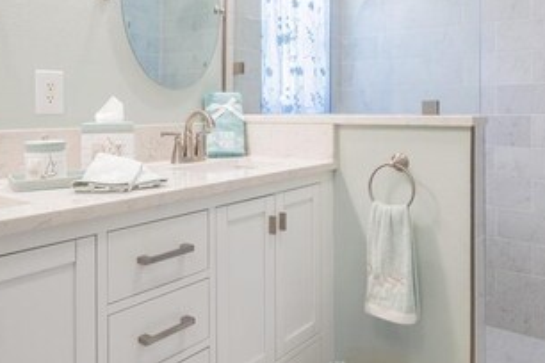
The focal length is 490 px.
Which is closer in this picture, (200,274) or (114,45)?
(200,274)

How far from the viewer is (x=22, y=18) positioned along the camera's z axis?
1.41m

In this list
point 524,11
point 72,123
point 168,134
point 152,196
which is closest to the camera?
point 152,196

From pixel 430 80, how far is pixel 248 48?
854 millimetres

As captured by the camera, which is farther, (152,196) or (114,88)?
(114,88)

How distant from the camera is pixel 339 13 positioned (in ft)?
6.67

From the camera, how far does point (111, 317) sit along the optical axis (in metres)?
1.11

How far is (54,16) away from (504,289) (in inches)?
98.6

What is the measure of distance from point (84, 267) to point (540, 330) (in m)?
2.40

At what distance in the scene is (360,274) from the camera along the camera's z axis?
1.86 meters

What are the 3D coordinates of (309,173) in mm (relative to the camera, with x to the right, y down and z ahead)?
(123, -37, 1713)

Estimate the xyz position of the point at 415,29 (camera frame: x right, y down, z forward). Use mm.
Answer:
(543, -585, 1815)

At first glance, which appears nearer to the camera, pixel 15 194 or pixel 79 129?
pixel 15 194

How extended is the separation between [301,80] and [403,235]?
2.73 ft

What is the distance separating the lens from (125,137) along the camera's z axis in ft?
4.90

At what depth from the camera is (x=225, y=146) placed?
2.02m

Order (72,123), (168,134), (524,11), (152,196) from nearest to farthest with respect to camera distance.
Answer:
(152,196)
(72,123)
(168,134)
(524,11)

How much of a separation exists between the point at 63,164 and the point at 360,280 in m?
1.12

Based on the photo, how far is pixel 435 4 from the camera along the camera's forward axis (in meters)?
1.76

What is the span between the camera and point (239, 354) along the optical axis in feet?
4.87

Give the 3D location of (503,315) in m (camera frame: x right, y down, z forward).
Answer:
(1.20, 0.68, 2.72)

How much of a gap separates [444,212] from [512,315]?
4.49 feet

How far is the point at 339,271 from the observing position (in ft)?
6.28
